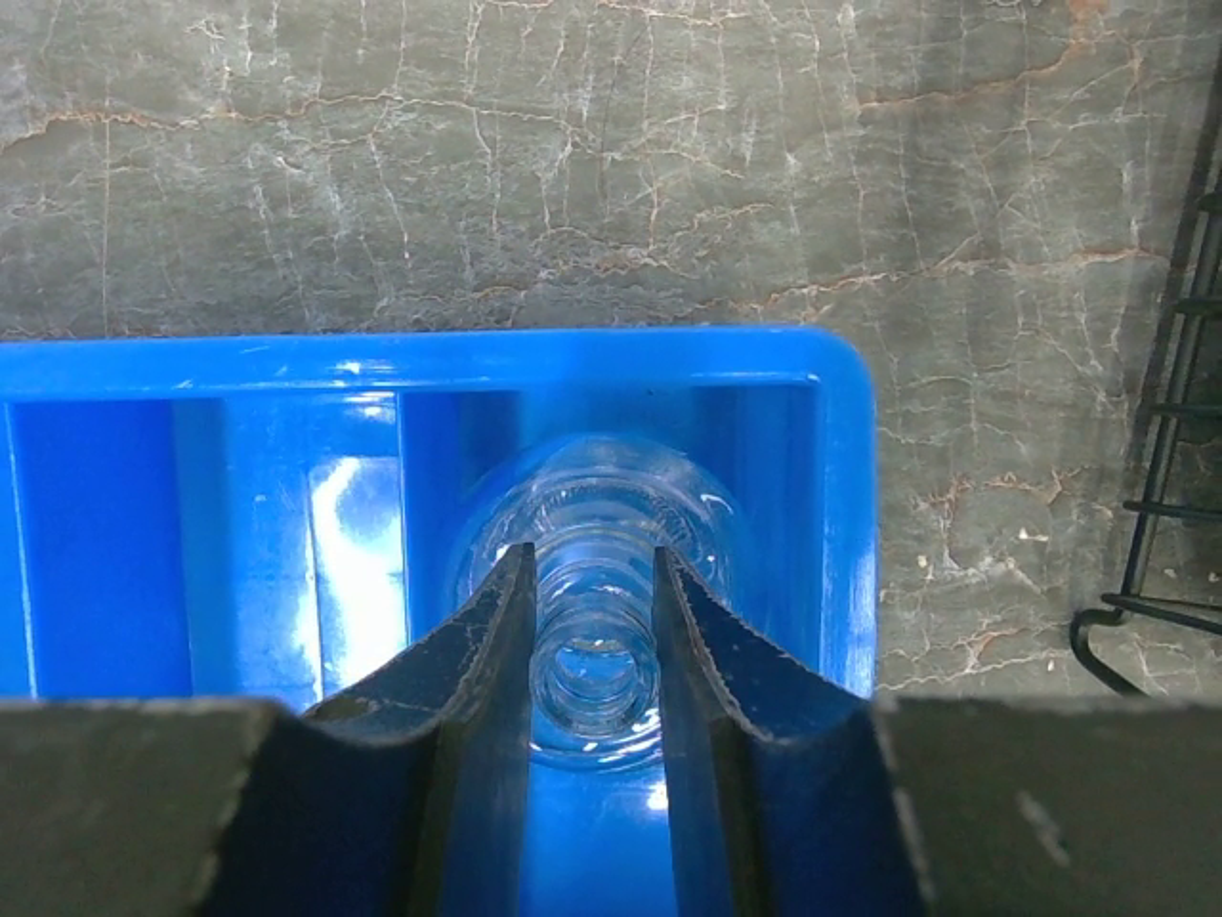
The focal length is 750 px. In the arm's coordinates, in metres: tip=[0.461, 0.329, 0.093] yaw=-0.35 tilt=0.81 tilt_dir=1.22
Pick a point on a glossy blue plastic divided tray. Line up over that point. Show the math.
Glossy blue plastic divided tray: pixel (235, 511)
Spot straight below the gripper: (598, 554)
Gap right in the picture ~ -0.105 m
Gap up in the picture ~ 0.003 m
Picture right, in the arm's axes = (cos(yaw), sin(yaw)) = (cos(-0.35), sin(-0.35)) = (0.939, -0.343)
Picture up, in the arm's axes = (-sin(yaw), cos(yaw)) = (0.343, 0.939)
Move = gap right * picture right + gap up * picture up = -0.105 * (0.939, -0.343) + 0.003 * (0.343, 0.939) = (-0.098, 0.039) m
New position = tip + move = (0.461, 0.329) + (-0.098, 0.039) = (0.363, 0.368) m
Distance to move = sqrt((-0.098)**2 + 0.039**2) = 0.105 m
Lined up before the move (within 0.02 m)? 0.105 >= 0.02, so no
